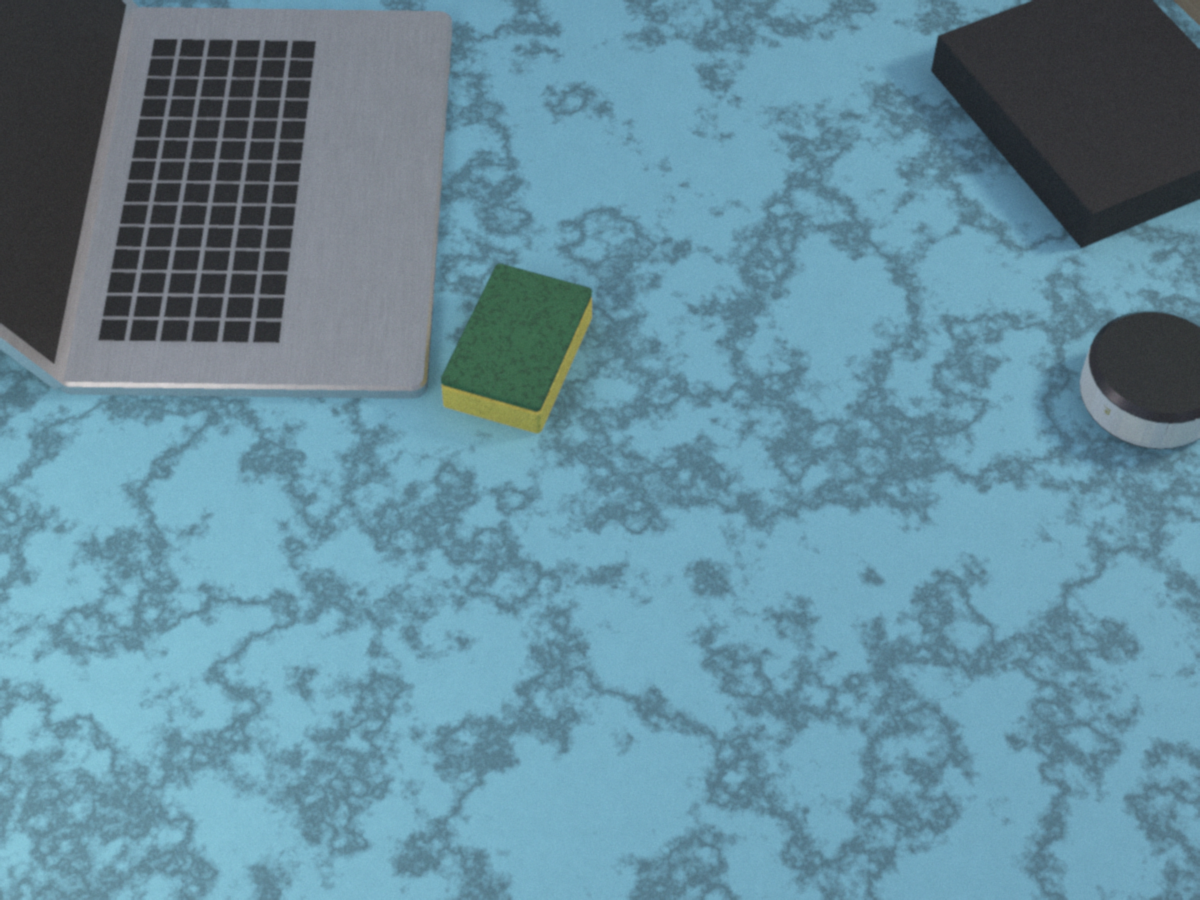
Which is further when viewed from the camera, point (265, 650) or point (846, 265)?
point (846, 265)

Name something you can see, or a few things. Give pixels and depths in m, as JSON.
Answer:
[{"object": "laptop", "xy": [220, 197], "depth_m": 1.343}, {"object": "can", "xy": [1145, 379], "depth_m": 1.238}]

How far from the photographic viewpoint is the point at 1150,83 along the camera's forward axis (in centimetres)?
138.1

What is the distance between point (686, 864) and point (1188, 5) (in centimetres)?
101.2

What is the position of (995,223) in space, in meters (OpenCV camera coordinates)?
(0.258, -0.148, 1.355)

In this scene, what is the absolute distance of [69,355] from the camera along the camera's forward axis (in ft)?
4.161

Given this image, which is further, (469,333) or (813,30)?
(813,30)

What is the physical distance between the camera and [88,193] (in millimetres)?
1333

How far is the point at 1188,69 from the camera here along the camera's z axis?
1389mm

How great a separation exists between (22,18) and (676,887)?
0.693 m

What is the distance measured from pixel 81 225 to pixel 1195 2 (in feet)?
3.196

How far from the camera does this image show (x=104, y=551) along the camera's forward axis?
120.1 cm

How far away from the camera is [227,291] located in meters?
1.299

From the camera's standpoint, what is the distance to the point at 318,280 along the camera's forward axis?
1305 millimetres

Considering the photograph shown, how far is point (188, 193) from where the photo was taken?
4.410 feet

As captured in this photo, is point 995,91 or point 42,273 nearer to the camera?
point 42,273

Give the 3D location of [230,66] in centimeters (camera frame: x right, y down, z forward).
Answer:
(-25.2, -26.1, 141.3)

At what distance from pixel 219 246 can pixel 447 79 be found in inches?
8.12
